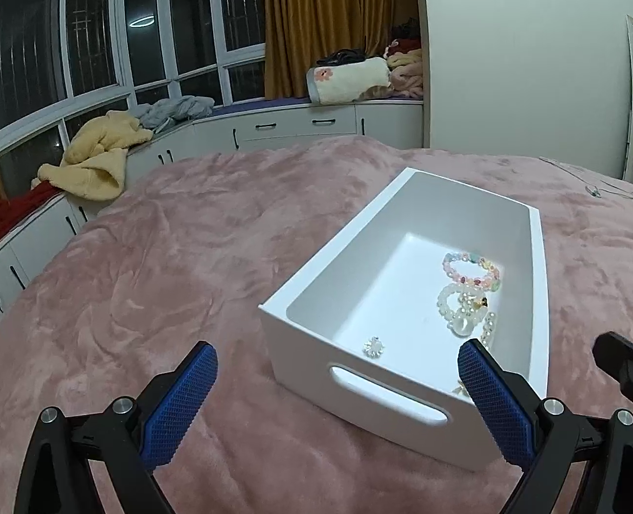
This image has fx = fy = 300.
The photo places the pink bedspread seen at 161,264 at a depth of 46.2cm.
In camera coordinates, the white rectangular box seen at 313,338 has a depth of 17.0cm.
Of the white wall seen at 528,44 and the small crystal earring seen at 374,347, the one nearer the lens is the small crystal earring.
